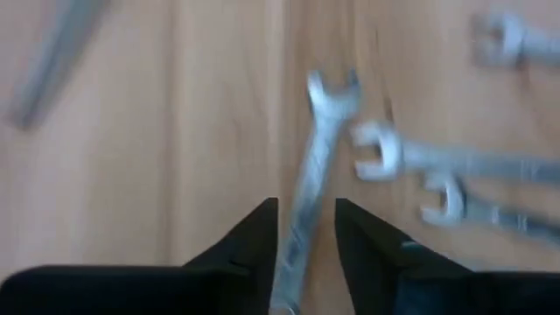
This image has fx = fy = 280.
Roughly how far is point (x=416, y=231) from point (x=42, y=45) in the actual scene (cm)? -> approx 20.0 centimetres
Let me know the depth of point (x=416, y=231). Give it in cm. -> I'd estimate 13.3 centimetres.
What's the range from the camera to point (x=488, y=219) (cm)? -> Looks like 13.4 centimetres.
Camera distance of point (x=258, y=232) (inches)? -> I'd say 2.9 inches.
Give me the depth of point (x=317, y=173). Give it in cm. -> Estimated at 13.4 centimetres.
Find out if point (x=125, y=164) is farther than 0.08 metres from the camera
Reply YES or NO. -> YES
